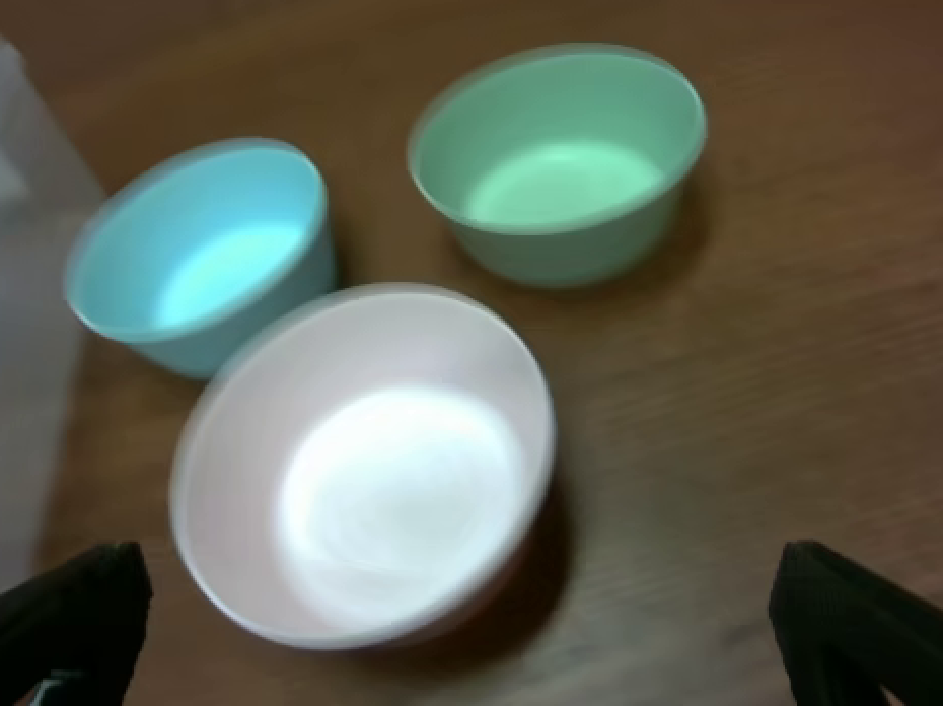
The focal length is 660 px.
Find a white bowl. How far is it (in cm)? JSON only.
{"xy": [368, 449], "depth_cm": 24.6}
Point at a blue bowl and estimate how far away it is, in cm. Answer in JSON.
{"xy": [201, 256], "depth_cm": 34.0}
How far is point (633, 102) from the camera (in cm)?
29.9
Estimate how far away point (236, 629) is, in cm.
22.1
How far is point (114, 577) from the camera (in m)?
0.087
